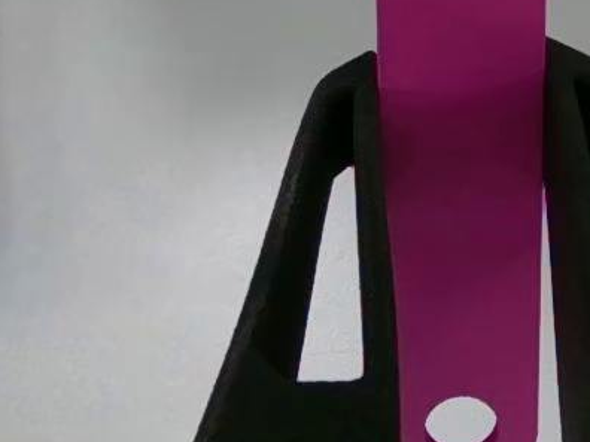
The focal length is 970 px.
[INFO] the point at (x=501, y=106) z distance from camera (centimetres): 11.9
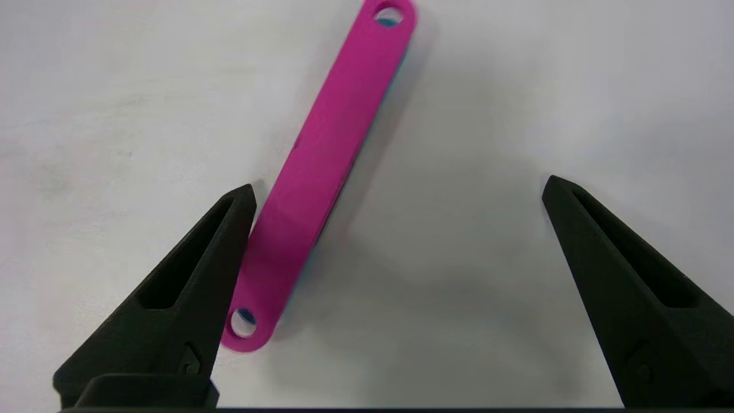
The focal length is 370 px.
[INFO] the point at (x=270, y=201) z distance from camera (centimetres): 11.9
